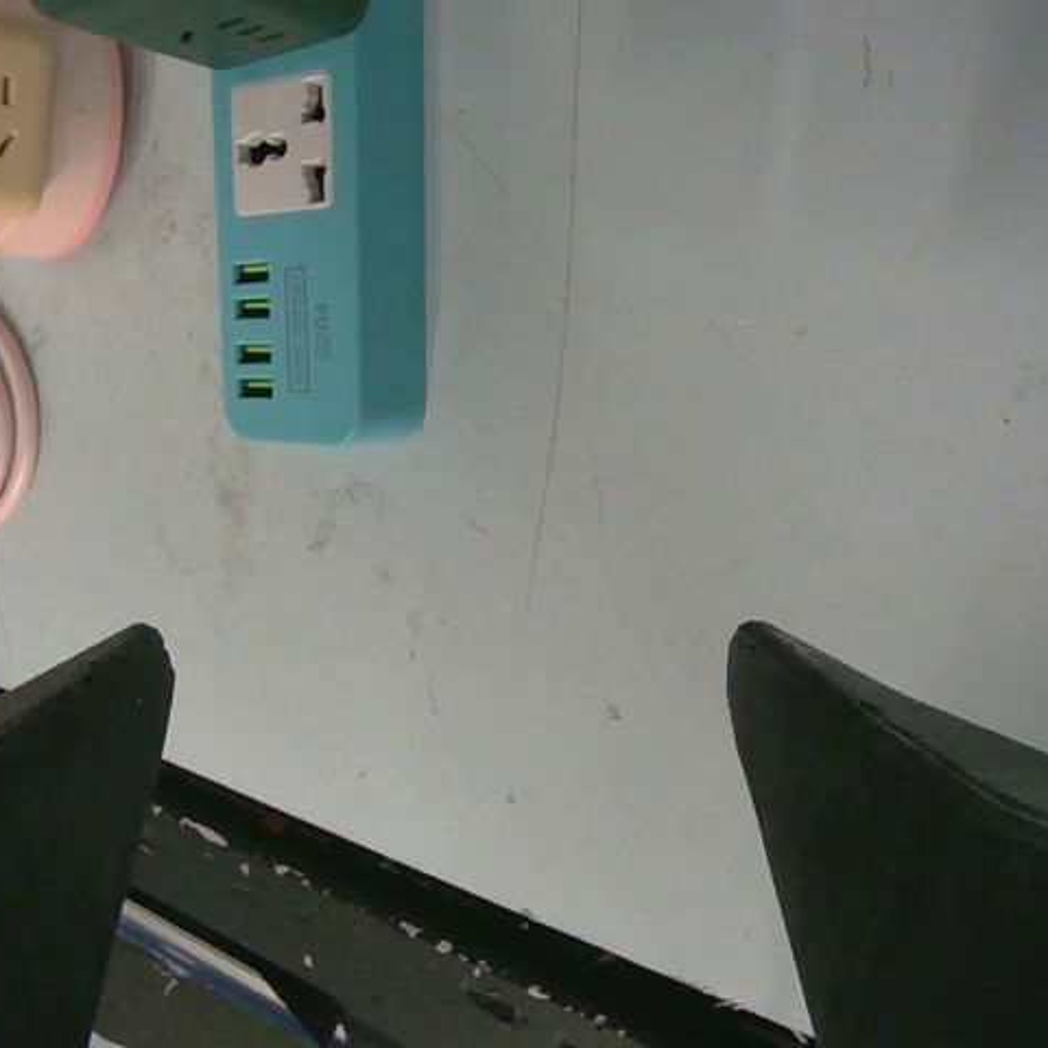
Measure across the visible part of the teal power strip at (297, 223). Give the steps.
Real size ≈ 5.6 cm
Edges: (219, 225), (425, 221)
Size in pixels = √((425 − 219)² + (225 − 221)²) = 206 px
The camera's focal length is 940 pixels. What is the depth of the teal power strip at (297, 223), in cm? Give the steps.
Distance = focal length × real size ÷ size in pixels = 940 × 5.6 ÷ 206 = 25.6 cm
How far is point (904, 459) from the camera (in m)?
0.21
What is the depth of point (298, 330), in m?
0.25
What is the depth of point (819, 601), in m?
0.22
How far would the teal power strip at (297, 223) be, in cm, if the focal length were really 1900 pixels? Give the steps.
Distance = focal length × real size ÷ size in pixels = 1900 × 5.6 ÷ 206 = 51.7 cm
